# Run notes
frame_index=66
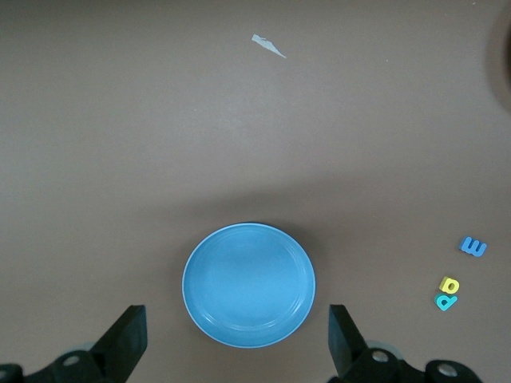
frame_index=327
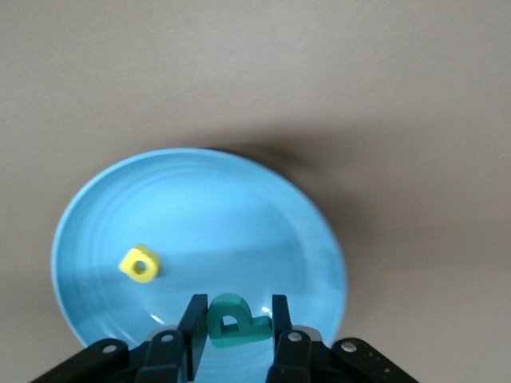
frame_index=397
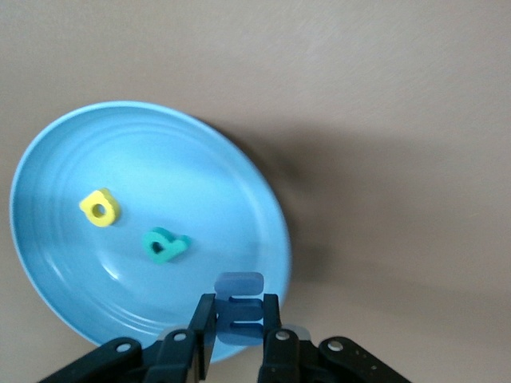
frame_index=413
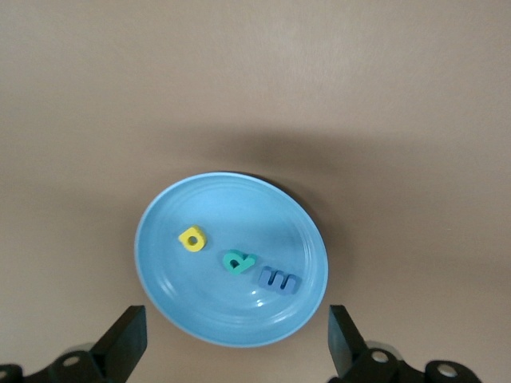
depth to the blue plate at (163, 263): 337 millimetres.
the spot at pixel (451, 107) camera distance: 263 millimetres.
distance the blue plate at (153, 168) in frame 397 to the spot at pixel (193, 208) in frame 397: 39 millimetres.
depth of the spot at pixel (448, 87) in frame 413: 258 millimetres.
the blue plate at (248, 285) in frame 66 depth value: 478 millimetres.
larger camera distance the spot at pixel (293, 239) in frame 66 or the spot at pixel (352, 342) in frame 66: The spot at pixel (293, 239) in frame 66.
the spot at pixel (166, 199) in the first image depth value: 461 millimetres.
